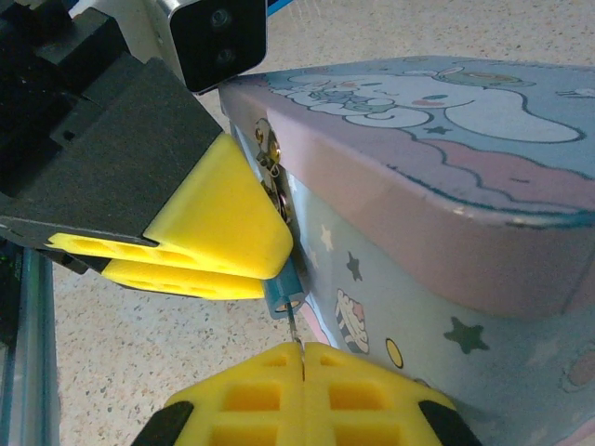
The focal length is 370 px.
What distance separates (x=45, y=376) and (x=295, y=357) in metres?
0.268

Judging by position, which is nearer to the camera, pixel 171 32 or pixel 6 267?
pixel 171 32

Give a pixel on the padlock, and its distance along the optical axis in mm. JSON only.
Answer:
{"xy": [282, 295], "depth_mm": 107}

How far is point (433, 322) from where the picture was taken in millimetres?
61

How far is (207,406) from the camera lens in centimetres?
6.3

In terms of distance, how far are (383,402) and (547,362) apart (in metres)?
0.028

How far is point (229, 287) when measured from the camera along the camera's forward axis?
125mm

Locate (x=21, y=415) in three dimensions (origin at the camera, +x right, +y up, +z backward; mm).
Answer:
(-187, -128, -244)

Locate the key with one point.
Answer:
(295, 328)

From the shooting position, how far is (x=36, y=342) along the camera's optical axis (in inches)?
11.37

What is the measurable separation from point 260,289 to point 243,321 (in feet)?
0.362

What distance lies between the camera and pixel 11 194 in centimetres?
8.9

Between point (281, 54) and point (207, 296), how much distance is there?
0.425 m

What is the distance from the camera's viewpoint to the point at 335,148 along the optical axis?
0.074 m

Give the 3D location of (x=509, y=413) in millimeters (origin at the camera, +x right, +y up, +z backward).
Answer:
(37, -33, -63)

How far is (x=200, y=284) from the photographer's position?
0.126 metres

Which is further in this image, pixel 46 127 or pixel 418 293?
pixel 46 127

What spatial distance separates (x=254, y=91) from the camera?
134 millimetres

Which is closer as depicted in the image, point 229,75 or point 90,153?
point 90,153
